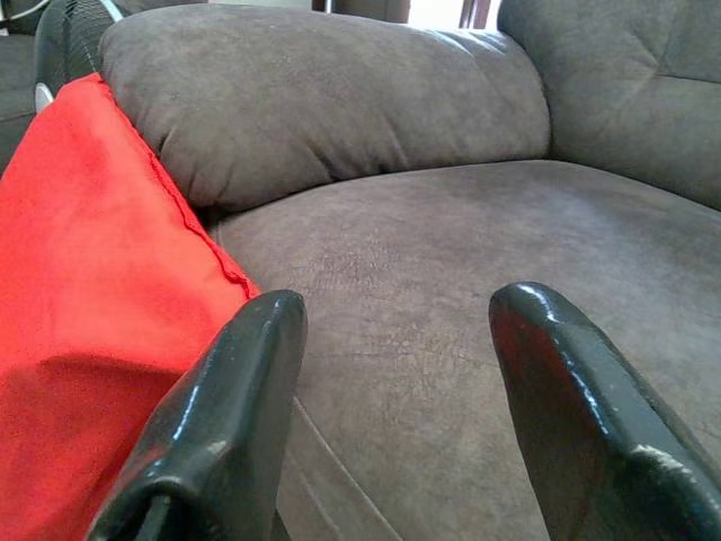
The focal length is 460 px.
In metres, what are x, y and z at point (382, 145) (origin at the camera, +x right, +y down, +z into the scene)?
(0.024, -0.132, 0.508)

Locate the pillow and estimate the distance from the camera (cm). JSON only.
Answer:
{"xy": [90, 283], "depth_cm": 27.7}

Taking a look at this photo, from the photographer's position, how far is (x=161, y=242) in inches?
11.48

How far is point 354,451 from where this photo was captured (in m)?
0.273

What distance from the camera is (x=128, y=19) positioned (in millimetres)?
476

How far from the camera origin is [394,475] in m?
0.249

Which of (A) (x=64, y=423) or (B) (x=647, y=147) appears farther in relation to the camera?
(B) (x=647, y=147)

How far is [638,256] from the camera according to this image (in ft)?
1.180

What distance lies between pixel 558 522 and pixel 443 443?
0.578ft

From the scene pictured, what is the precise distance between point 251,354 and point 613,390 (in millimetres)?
52

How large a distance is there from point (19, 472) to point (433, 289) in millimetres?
295

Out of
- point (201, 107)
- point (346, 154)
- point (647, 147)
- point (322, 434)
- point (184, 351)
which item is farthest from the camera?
point (647, 147)

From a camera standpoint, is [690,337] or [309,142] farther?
[309,142]

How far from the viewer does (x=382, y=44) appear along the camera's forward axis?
21.38 inches

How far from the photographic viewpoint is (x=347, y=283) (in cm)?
33.7

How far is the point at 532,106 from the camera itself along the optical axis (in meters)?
0.652

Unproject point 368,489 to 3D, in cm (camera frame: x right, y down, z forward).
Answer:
(0.5, 12.8, 25.9)

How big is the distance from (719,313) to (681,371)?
3.11 inches
